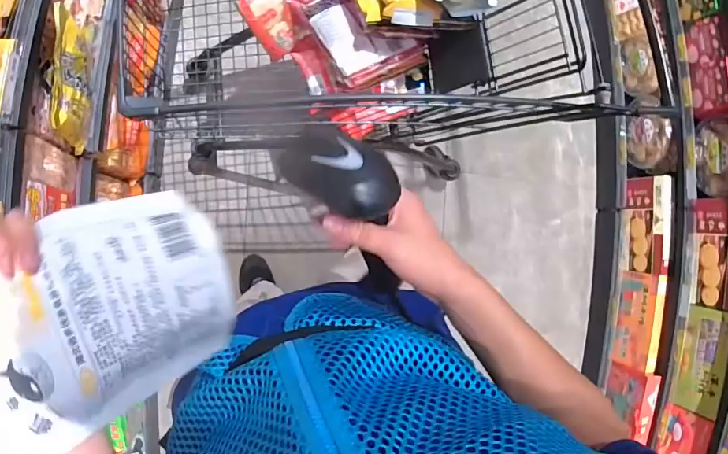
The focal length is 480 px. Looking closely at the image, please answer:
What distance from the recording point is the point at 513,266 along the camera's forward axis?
149.1cm

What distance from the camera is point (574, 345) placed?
4.564 feet

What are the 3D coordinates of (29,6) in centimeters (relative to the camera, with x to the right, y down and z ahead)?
(-49.1, -34.9, 54.1)

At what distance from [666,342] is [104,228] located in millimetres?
1404

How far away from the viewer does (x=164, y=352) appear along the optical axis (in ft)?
1.113

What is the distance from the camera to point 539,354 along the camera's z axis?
38.2 cm

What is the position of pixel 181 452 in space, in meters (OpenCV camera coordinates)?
(-0.143, 0.179, 0.332)

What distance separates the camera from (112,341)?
0.303 m

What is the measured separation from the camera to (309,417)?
0.850 ft

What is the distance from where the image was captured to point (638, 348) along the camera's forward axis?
4.140 feet

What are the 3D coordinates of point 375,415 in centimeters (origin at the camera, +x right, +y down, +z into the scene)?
(0.8, 10.9, 26.6)

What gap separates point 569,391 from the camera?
14.80 inches

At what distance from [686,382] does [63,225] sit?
142.8 centimetres

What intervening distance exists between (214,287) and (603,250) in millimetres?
1440

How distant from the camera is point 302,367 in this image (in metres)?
0.298

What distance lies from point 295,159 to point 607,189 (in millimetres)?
1371
